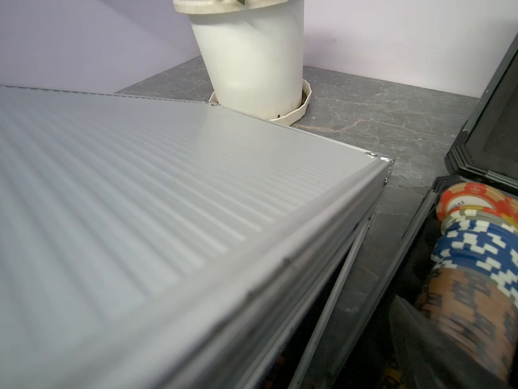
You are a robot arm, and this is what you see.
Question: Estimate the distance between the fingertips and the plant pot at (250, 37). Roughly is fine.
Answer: The plant pot at (250, 37) is 24 centimetres away.

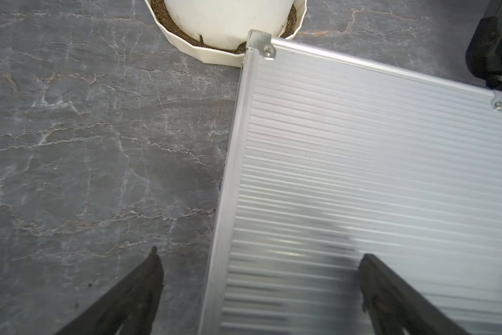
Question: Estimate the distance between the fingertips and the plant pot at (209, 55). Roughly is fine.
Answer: The plant pot at (209, 55) is 17 centimetres away.

